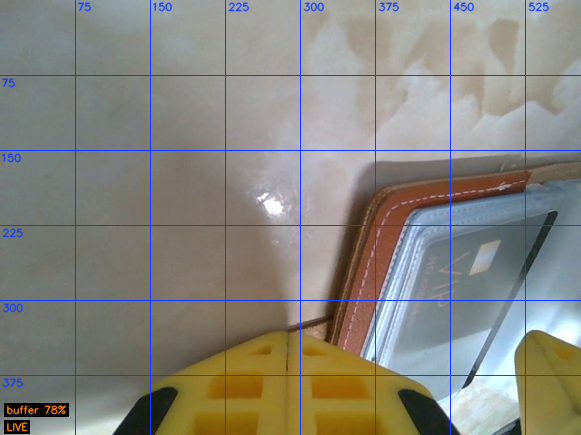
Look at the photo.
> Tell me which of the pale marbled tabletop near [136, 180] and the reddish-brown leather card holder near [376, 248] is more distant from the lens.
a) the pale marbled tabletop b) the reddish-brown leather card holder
b)
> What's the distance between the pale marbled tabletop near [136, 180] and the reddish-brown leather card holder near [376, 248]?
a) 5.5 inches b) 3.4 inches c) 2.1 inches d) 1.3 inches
c)
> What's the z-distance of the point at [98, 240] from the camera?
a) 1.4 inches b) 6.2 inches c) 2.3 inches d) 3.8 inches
c)
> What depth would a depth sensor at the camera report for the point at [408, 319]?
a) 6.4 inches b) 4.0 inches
b)
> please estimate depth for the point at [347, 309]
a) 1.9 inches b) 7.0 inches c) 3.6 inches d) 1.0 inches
c)
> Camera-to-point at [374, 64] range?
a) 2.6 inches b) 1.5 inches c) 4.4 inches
a)
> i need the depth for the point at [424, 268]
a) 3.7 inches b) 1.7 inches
a)
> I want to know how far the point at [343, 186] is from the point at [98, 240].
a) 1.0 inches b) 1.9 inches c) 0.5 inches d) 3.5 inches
b)
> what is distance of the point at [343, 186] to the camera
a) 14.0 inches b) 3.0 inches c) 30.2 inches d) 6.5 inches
b)
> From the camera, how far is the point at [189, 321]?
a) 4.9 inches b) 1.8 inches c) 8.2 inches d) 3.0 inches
d)
